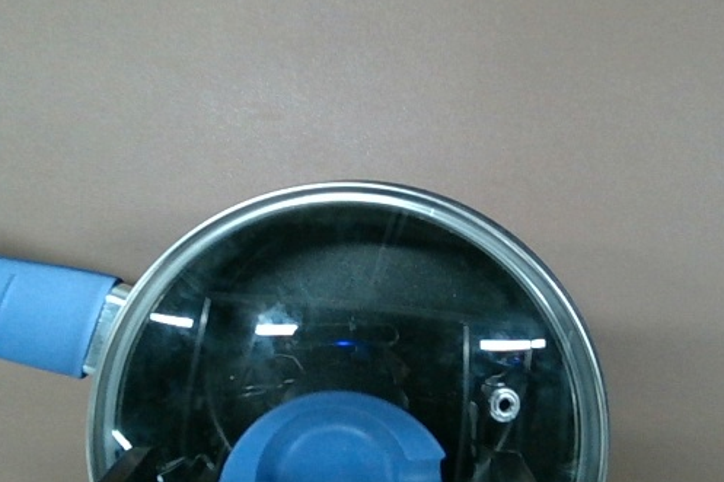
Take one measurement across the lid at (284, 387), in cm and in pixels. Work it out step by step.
True size: about 16.6 cm
Endpoints: (95, 387), (602, 387)
Size in pixels = 602 - 95 = 507 px
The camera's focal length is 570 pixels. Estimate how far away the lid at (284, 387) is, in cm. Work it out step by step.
Depth = focal length * true size / size in pixels = 570 * 16.6 / 507 = 18.7 cm
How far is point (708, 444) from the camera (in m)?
0.26
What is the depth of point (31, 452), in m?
0.28
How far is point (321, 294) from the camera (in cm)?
18.8
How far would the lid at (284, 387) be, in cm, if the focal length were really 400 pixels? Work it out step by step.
Depth = focal length * true size / size in pixels = 400 * 16.6 / 507 = 13.1 cm
